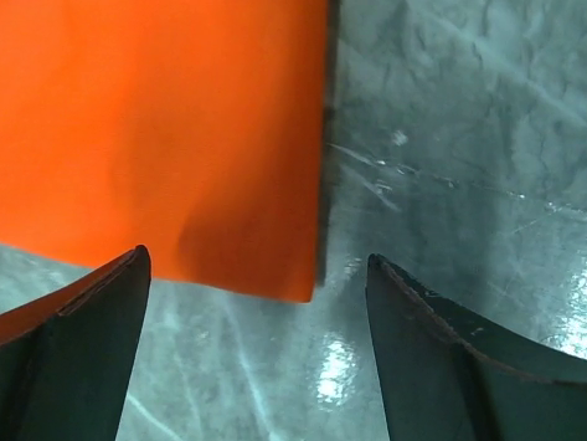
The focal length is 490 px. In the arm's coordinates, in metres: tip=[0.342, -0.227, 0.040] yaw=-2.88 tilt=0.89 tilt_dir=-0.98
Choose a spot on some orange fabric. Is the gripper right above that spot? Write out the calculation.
Orange fabric: at (102, 73)
Going straight down, the gripper lands at: (283, 254)
Error right in the image ~ -0.070 m
Error up in the image ~ 0.065 m
Image right, in the arm's axes = (cos(yaw), sin(yaw)) = (cos(-2.88), sin(-2.88)) = (-0.966, -0.259)
Image up, in the arm's axes = (-sin(yaw), cos(yaw)) = (0.259, -0.966)
Move = error right * image right + error up * image up = -0.070 * (-0.966, -0.259) + 0.065 * (0.259, -0.966) = (0.084, -0.045) m
Target = tip + move = (0.342, -0.227) + (0.084, -0.045) = (0.426, -0.272) m
Distance to move = sqrt(0.084**2 + (-0.045)**2) = 0.095 m
Lined up (within 0.02 m)? 0.095 >= 0.02, so no
